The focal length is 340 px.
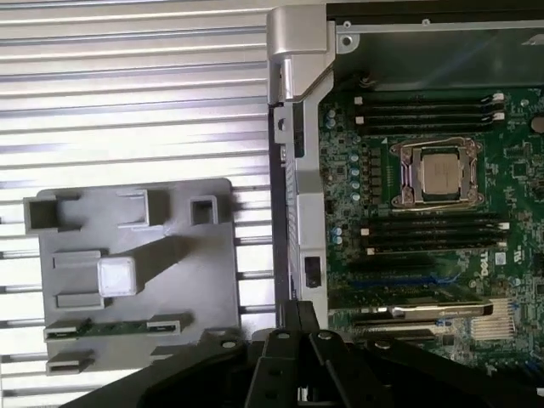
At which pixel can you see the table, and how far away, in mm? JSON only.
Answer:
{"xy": [127, 85], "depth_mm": 380}

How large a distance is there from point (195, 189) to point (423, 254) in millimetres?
261

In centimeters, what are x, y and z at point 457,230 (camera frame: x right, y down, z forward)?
(20.1, 2.5, 35.8)

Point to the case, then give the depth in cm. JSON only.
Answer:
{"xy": [297, 51], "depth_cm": 21.1}

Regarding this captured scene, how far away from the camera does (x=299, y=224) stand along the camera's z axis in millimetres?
211

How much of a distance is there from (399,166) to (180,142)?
244mm

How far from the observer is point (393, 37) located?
0.22 meters

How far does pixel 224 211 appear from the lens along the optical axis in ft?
1.21

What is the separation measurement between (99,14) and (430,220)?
436 mm

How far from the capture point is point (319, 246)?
0.21m

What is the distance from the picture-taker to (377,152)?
35.5cm

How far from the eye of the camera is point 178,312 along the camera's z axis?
374 millimetres

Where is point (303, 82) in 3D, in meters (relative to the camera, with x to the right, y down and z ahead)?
(0.020, -0.080, 0.213)

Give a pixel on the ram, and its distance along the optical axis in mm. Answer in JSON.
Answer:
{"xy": [115, 327], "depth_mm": 362}

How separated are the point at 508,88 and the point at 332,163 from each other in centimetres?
20.9

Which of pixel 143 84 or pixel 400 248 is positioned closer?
pixel 400 248

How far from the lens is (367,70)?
1.002 feet

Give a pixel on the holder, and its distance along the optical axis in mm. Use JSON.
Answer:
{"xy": [200, 280], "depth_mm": 375}

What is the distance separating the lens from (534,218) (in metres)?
0.36

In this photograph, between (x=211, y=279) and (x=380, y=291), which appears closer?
(x=380, y=291)

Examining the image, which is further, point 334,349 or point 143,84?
point 143,84
